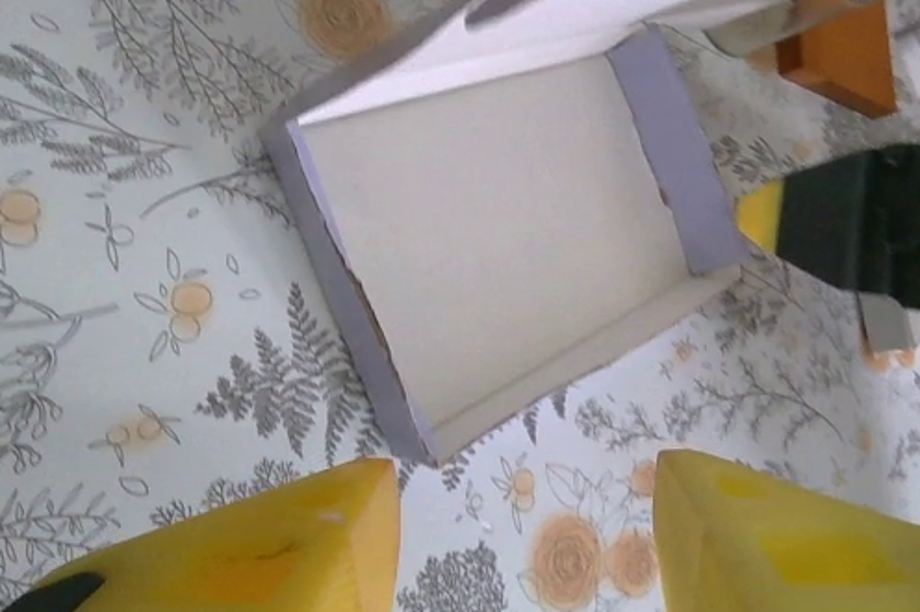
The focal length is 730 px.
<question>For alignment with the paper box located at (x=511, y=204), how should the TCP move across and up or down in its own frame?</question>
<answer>4 millimetres left / 65 millimetres down.</answer>
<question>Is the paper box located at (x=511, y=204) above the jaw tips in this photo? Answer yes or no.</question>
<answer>Yes.</answer>
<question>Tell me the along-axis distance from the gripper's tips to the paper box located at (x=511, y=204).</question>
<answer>233 millimetres.</answer>
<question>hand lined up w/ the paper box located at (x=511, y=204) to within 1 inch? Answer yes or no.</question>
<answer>no</answer>
